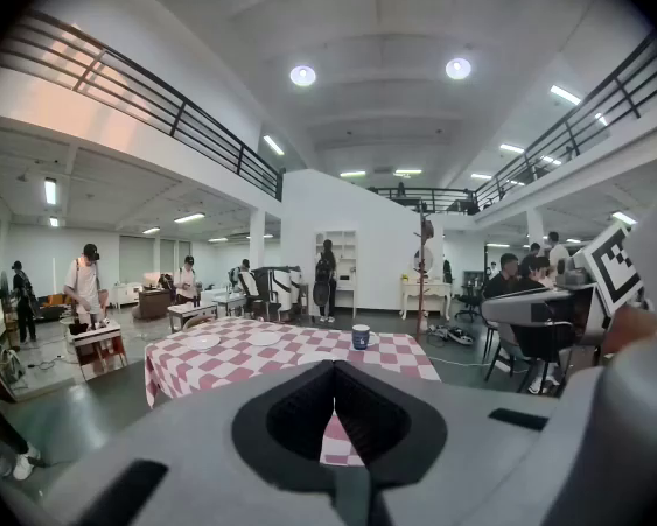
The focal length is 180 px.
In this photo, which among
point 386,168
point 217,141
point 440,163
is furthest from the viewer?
point 386,168

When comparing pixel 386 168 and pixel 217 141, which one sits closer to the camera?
pixel 217 141

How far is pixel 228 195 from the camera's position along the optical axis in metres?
2.857

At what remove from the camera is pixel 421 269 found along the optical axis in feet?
5.759

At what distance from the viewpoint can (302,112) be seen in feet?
15.184

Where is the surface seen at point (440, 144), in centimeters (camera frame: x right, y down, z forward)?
(409.5, -449.4, 524.6)

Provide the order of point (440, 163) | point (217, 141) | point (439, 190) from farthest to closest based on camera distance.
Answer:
point (440, 163) > point (439, 190) > point (217, 141)

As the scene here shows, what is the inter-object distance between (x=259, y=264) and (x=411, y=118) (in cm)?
617.5

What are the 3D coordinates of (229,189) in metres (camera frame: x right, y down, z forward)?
(-1.761, -1.330, 2.825)

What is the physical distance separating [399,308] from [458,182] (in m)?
6.726

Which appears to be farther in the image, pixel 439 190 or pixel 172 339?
pixel 439 190

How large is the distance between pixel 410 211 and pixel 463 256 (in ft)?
10.287

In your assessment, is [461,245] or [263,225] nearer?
[263,225]

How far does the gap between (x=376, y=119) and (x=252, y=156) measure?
403.4 cm

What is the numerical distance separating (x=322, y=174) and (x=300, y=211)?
113.2cm

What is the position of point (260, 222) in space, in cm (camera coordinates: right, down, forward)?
(-151.4, -92.8, 380.3)

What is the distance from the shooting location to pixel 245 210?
170.65 inches

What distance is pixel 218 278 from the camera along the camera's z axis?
5975mm

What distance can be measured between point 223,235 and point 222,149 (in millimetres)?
3387

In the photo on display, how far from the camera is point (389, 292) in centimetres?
387.1

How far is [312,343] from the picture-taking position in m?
0.756

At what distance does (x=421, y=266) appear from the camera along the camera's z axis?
1754mm

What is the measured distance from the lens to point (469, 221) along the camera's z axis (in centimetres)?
470.8
